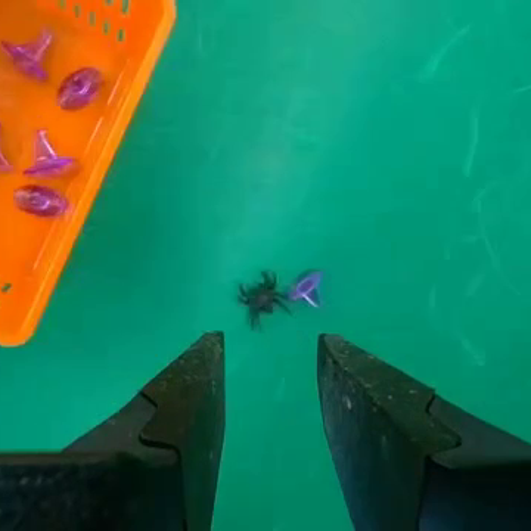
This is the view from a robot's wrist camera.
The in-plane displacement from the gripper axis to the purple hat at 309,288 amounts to 3 centimeters right and 5 centimeters down.
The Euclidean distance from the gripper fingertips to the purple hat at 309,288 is 17 centimeters.
